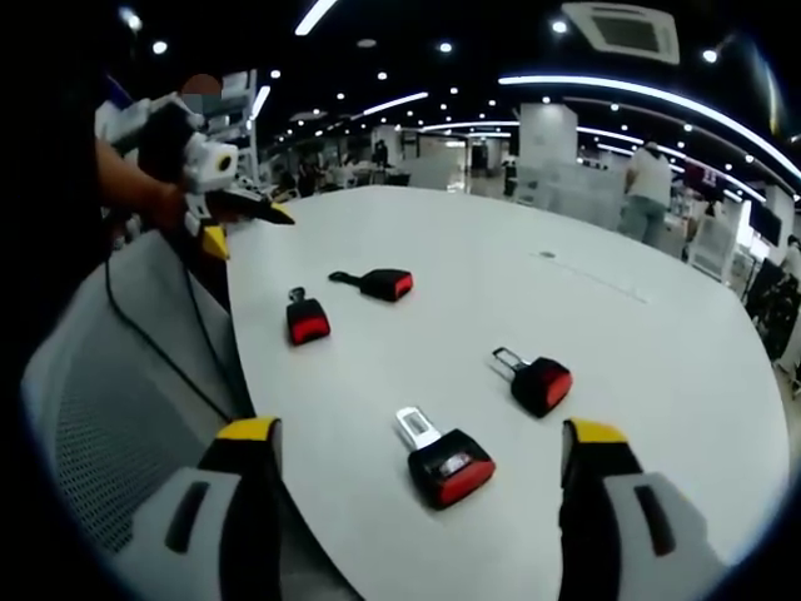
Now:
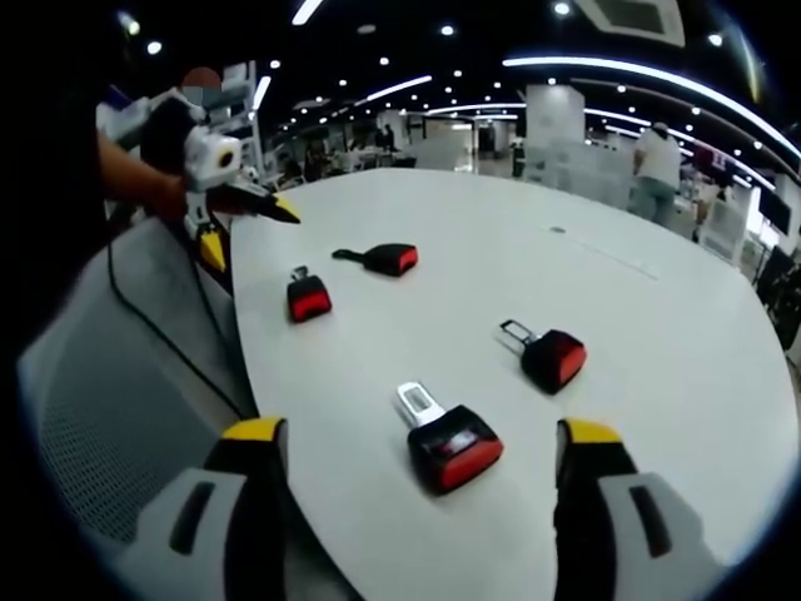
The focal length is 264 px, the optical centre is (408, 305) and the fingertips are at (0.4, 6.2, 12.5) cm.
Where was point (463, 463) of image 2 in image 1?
[460, 482]
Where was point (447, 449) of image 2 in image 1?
[445, 469]
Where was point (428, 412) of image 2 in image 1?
[426, 436]
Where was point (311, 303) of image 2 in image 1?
[310, 326]
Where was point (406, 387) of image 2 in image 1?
[404, 412]
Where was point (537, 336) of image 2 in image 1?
[526, 363]
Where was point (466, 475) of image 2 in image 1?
[462, 492]
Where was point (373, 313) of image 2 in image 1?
[370, 338]
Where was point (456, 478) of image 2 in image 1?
[453, 495]
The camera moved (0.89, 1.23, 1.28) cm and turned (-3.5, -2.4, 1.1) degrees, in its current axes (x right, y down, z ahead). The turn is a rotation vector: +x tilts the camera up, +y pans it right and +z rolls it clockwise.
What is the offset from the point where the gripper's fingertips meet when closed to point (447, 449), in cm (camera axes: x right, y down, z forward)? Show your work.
In image 1: (445, 469)
Lens distortion: too large to triangulate
Estimated depth: about 13.9 cm
Right of the camera: about 2.3 cm
Down from the camera: about 8.6 cm
From the fingertips = (right, down, depth) - fingertips = (2.3, 8.6, 13.9) - (0.4, 6.2, 12.5) = (1.9, 2.4, 1.4) cm
Is that point where the fingertips would close? no
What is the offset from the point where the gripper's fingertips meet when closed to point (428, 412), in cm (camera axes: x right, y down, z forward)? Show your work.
In image 1: (426, 436)
Lens distortion: small
With the camera's turn undone = (426, 436) rotated by (3.5, 2.4, -1.1) degrees = (439, 416)
Shift in x = 439 - 428 = 11 px
Pixels from centre = 439 - 408 = 31 px
Depth = (focal length * move right - pixels from centre * move ahead) / shift = (264 * 0.89 - 31 * 1.28) / 11 = (234.96 - 39.68) / 11 = 195.28 / 11 = 17.8 cm
Right of the camera: about 1.4 cm
Down from the camera: about 7.6 cm
From the fingertips = (right, down, depth) - fingertips = (1.4, 7.6, 17.8) - (0.4, 6.2, 12.5) = (1.0, 1.4, 5.3) cm
Is that point where the fingertips would close? no
